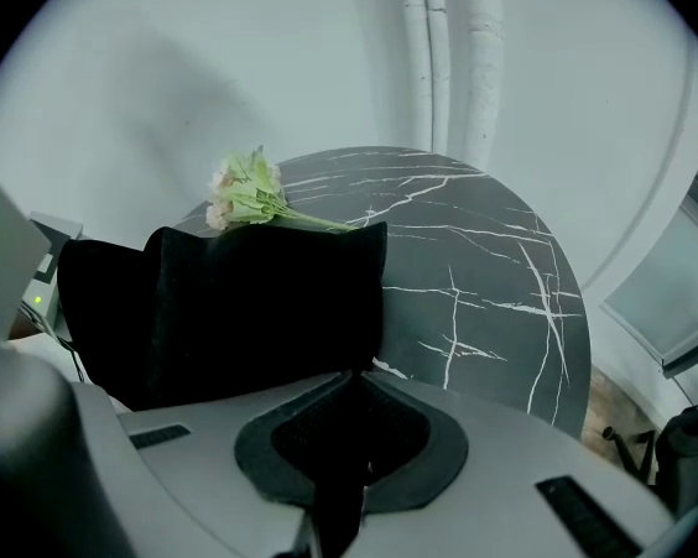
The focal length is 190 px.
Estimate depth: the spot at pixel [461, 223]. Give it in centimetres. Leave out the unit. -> 18.1
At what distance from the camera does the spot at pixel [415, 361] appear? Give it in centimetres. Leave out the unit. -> 10.7
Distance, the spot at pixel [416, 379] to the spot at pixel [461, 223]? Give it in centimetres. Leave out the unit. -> 16.7
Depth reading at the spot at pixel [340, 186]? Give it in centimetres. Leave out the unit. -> 29.2
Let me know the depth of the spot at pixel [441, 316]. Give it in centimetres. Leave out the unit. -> 12.3
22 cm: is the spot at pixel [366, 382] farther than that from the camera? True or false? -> False
